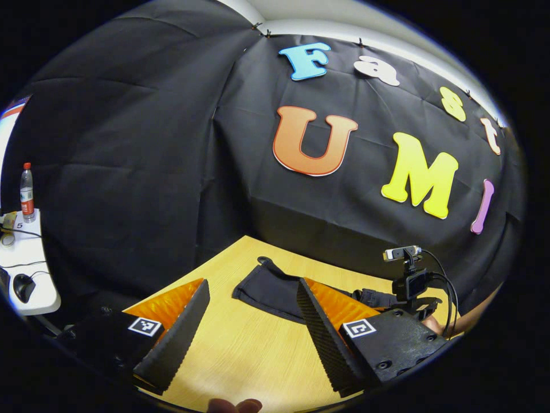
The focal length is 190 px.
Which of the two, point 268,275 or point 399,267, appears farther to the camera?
point 399,267

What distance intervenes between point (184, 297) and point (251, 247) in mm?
561

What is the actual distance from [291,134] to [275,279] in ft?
1.786

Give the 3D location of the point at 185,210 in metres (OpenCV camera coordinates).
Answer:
(-0.369, 0.019, 0.691)

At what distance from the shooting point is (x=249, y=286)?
400 mm

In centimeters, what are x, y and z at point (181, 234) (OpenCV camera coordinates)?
(-40.3, 13.6, 71.0)

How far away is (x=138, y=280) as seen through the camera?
60.0cm

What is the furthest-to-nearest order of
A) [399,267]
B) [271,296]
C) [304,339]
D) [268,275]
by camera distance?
1. [399,267]
2. [268,275]
3. [271,296]
4. [304,339]

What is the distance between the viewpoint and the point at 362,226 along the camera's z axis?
603 mm

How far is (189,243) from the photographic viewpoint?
748 millimetres

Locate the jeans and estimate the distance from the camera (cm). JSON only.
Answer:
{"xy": [266, 289], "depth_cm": 40.4}

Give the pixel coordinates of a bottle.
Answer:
[27,192]

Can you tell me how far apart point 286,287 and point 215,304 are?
19.7 centimetres

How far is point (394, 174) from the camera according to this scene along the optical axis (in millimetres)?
548

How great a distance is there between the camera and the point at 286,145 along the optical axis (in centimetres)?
62.8

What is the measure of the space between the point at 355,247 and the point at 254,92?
786 mm

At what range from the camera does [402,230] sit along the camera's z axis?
56.0 centimetres

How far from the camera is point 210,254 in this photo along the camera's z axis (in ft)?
2.644

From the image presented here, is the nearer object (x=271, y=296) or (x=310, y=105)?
(x=271, y=296)

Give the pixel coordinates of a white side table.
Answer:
(28, 269)
